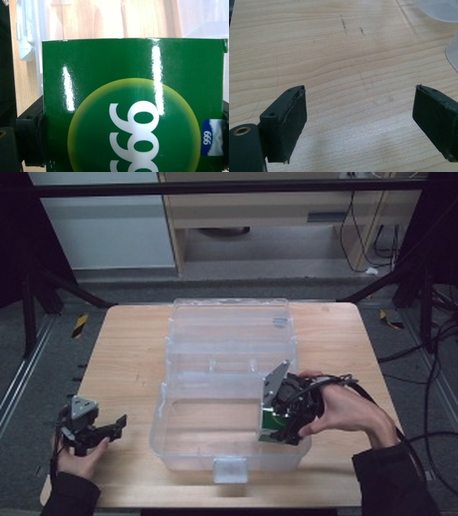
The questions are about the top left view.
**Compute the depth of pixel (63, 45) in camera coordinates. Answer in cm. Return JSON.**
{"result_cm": 6.6}

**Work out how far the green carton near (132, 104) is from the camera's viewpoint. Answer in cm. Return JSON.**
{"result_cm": 6.6}

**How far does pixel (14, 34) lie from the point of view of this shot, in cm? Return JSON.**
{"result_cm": 22.0}

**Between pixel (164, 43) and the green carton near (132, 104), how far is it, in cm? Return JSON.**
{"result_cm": 2.9}

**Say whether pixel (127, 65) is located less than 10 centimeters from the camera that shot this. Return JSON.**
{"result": true}

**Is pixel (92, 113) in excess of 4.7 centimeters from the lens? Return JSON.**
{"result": true}

